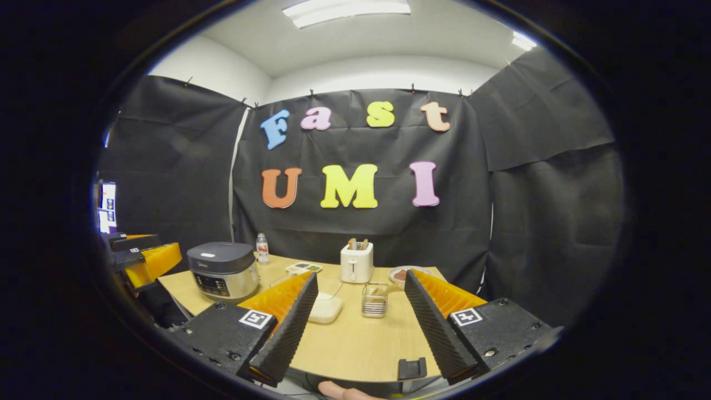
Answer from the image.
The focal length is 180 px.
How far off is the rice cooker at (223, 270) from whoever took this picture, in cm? 37 cm.
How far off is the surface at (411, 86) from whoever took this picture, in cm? 116 cm.
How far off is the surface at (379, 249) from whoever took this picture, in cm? 100 cm.
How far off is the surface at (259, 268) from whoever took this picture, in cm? 74 cm.
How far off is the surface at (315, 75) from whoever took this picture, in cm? 144 cm.
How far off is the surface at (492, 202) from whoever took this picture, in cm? 89 cm.
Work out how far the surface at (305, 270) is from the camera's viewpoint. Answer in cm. 78 cm.
